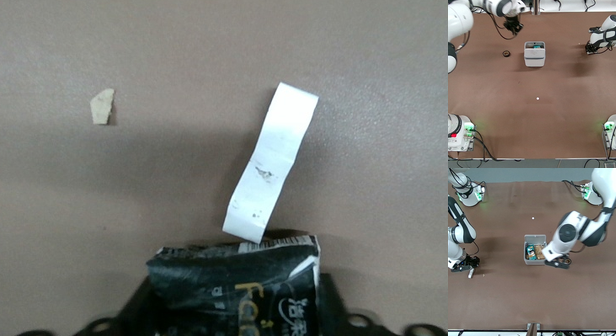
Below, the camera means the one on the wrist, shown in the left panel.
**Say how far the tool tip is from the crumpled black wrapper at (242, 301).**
3.2 centimetres.

